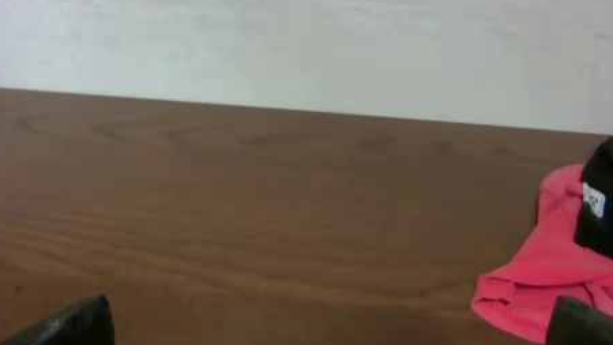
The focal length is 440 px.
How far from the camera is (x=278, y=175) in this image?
473 millimetres

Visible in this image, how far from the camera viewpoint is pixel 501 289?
317mm

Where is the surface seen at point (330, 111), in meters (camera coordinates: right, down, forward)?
(0.034, -0.085, 0.613)

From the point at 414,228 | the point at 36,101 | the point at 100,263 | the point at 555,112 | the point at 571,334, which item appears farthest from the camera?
the point at 36,101

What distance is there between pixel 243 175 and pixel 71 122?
0.266 meters

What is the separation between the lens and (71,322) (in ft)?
0.275

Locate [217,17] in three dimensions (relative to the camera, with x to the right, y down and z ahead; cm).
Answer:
(-11.5, -20.1, 57.6)

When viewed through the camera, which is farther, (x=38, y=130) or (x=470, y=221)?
(x=38, y=130)

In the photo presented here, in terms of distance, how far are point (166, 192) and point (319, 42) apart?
0.897ft

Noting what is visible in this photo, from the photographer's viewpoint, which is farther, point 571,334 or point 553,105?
point 553,105

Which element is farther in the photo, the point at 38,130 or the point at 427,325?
the point at 38,130

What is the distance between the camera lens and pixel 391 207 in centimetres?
42.3

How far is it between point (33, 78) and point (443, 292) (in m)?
0.646

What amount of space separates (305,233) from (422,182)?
0.151 metres

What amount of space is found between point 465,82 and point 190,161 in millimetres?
356

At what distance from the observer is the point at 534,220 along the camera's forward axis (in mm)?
409

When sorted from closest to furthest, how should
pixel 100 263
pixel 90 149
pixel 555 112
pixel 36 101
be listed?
pixel 100 263
pixel 90 149
pixel 555 112
pixel 36 101

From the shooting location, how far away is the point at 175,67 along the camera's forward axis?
0.619 meters

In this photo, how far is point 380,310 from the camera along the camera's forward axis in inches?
12.49

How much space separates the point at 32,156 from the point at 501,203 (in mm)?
505

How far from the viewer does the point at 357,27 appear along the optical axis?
21.76 inches

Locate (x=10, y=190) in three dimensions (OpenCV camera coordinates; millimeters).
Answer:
(-288, 17, 443)

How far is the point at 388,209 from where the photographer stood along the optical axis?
0.423m
